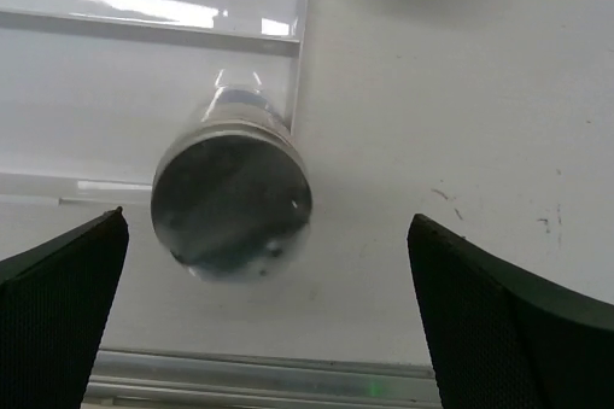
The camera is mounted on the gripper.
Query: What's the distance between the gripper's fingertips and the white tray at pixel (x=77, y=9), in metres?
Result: Distance is 0.207 m.
